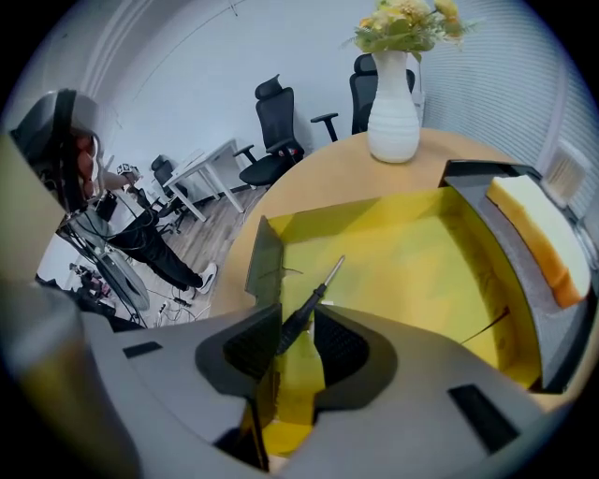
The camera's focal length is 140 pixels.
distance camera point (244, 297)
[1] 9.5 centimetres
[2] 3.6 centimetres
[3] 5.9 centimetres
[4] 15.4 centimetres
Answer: 4
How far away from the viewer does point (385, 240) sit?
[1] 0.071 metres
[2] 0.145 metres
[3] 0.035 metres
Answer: 2
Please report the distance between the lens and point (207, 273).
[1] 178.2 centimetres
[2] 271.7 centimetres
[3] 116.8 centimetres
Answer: 3
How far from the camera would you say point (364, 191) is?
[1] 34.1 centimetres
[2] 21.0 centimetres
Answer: 2
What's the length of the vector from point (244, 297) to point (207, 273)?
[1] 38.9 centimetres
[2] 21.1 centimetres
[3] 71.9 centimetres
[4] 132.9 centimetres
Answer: 4
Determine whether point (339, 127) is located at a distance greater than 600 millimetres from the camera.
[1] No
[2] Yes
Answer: 2
